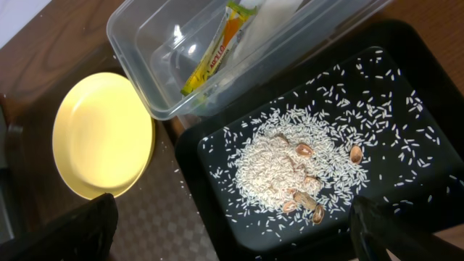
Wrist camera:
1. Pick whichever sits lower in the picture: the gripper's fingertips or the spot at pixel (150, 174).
the gripper's fingertips
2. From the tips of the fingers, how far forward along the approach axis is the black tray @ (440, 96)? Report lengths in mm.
about 147 millimeters
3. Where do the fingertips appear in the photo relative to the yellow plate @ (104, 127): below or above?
below
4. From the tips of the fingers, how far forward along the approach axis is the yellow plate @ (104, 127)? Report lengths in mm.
about 253 millimeters
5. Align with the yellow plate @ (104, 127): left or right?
left
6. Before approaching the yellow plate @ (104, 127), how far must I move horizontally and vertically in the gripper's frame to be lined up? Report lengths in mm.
left by 194 millimeters; down by 74 millimeters
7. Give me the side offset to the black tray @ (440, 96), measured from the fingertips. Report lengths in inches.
right by 8 inches
